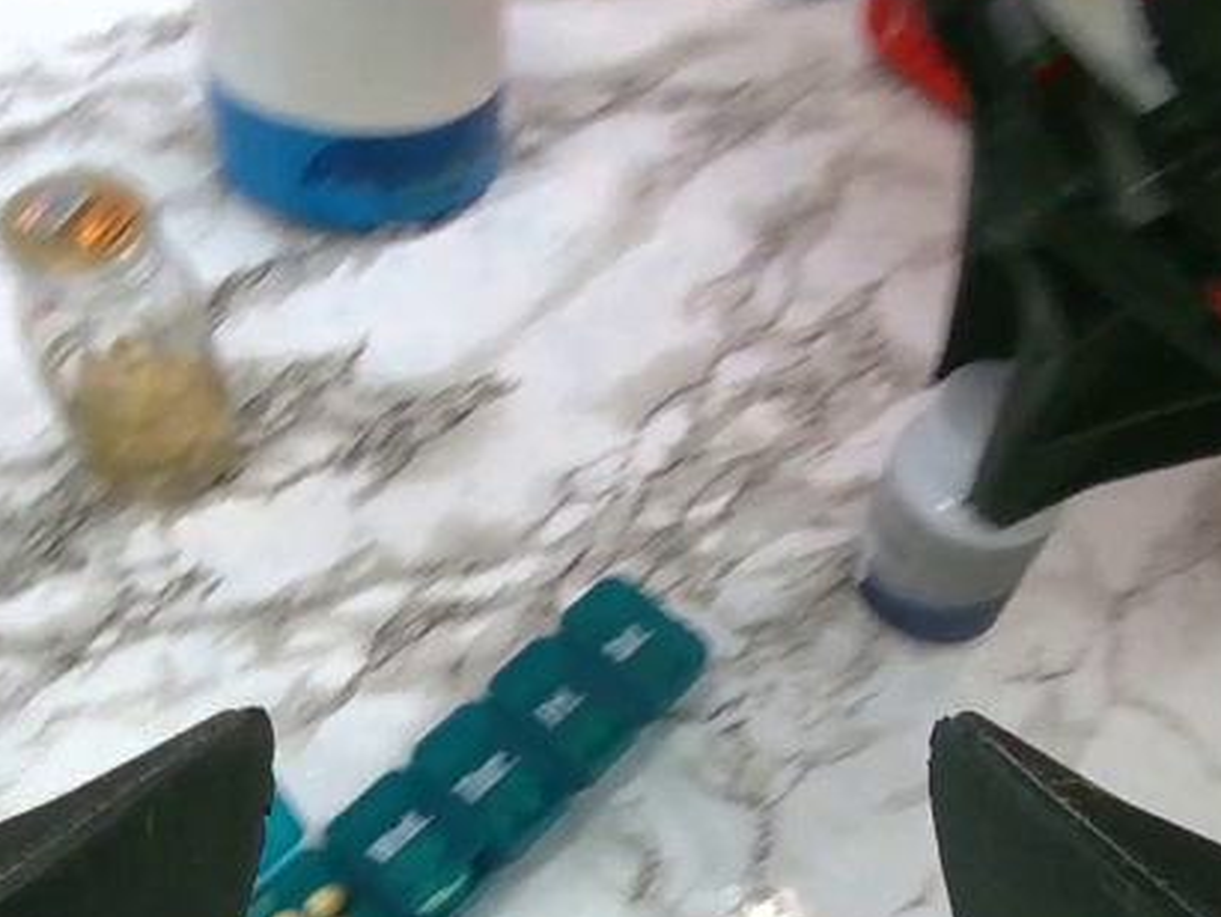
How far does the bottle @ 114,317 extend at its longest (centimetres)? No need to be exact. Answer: 10 centimetres
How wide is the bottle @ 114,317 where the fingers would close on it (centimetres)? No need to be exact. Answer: 5 centimetres
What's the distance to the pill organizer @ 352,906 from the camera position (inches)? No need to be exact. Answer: 12 inches
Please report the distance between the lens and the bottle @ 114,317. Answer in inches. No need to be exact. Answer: 12 inches
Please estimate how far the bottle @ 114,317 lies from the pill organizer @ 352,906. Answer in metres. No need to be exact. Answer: 0.17 metres
